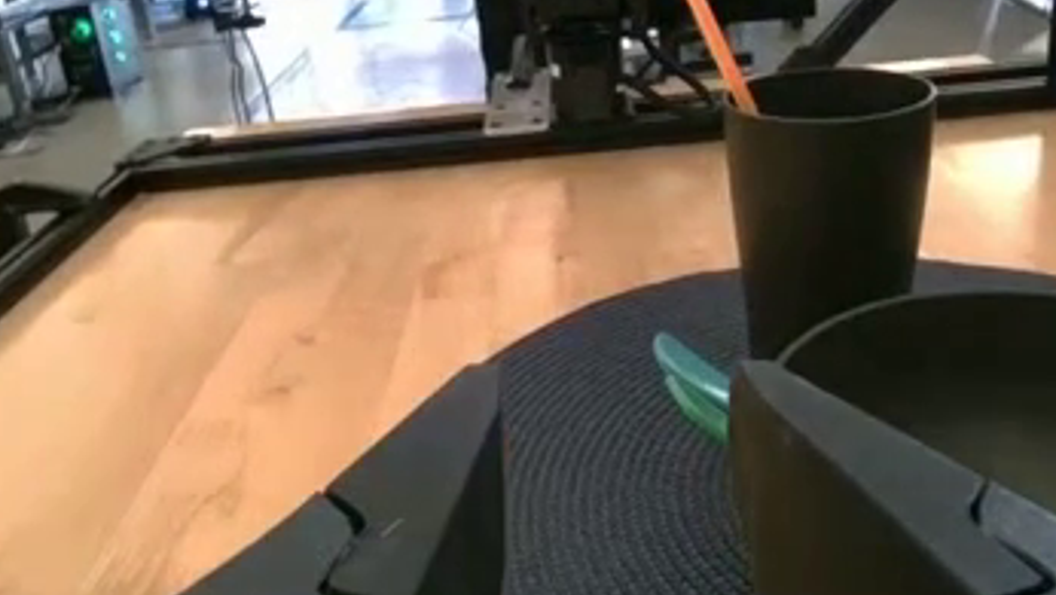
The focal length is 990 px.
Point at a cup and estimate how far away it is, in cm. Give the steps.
Pixel: (831, 151)
Edge pixels: (734, 215), (923, 215)
Size in the image = 923 − 734 = 189 px
Physical size ≈ 6.7 cm
Distance = focal length × physical size / size in the image = 990 × 6.7 / 189 = 35.1 cm
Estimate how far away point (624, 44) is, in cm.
74.8
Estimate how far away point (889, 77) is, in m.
0.382
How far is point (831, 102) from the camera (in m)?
0.399
